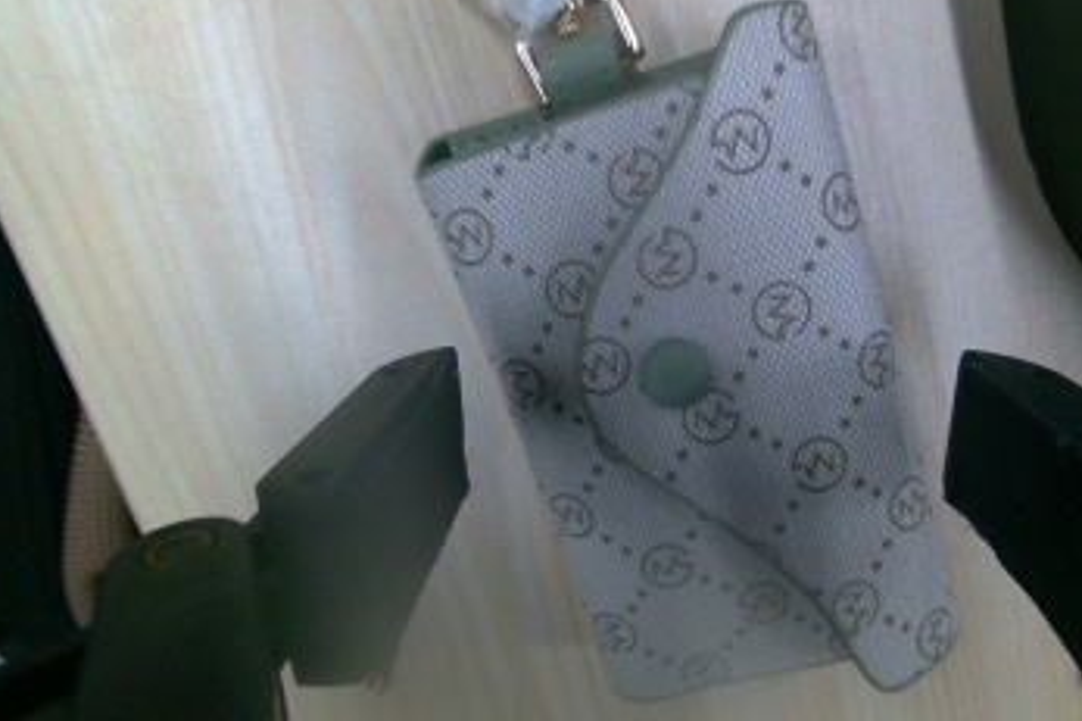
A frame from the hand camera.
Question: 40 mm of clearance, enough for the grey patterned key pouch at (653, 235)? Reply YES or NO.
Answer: NO

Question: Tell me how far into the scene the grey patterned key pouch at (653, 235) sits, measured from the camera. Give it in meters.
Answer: 0.093 m

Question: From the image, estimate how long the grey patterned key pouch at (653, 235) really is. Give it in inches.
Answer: 3.9 in

